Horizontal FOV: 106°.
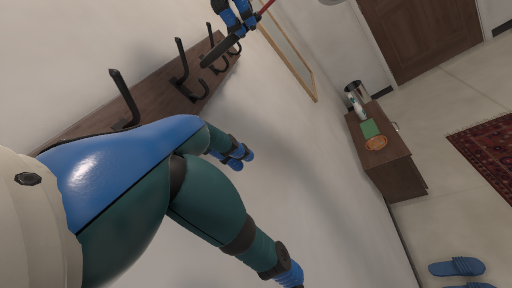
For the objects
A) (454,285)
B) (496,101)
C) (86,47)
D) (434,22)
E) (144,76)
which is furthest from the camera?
(434,22)

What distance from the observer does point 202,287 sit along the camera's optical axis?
0.24 meters

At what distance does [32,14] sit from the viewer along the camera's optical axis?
0.24 m

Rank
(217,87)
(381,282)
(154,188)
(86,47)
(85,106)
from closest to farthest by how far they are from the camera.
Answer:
(154,188) → (85,106) → (86,47) → (217,87) → (381,282)

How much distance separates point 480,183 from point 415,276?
775 millimetres

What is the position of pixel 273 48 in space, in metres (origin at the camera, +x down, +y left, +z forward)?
(-0.530, -0.097, 1.071)

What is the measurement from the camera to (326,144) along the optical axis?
1.00 meters

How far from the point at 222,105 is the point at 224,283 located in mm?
345

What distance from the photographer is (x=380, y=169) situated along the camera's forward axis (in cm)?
136.6

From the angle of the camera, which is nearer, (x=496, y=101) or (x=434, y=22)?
(x=496, y=101)

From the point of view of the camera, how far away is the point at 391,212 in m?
1.50

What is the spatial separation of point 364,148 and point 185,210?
1671 millimetres

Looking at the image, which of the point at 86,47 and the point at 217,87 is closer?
the point at 86,47

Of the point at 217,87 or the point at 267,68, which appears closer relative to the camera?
the point at 217,87

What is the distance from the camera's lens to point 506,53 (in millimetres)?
1740

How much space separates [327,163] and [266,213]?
56.0cm

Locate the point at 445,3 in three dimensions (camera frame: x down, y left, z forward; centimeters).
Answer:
(-133.9, -180.6, 183.9)

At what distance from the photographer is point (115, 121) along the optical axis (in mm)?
239

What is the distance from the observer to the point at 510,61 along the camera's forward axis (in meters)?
1.67

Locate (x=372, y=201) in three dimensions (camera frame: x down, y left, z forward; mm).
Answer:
(362, -734, 1216)

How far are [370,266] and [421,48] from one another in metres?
2.47

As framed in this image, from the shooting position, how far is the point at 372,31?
81.22 inches

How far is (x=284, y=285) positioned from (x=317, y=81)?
1.84 meters
